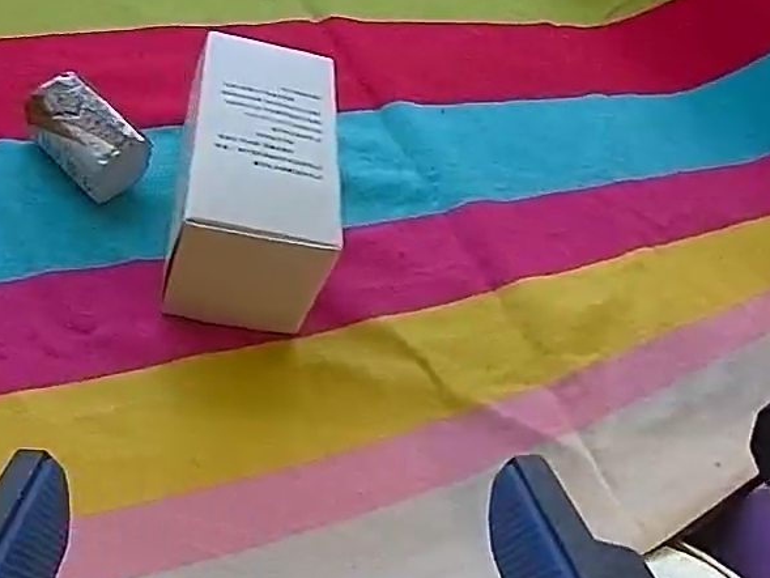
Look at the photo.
If the white box at x=256, y=195 were tagged 'large' and the foil-wrapped roll tagged 'small', would the tags be wrong? Format: JSON -> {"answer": "no"}
Would the gripper need to open less wide for the foil-wrapped roll than for the white box at x=256, y=195? Format: JSON -> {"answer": "yes"}
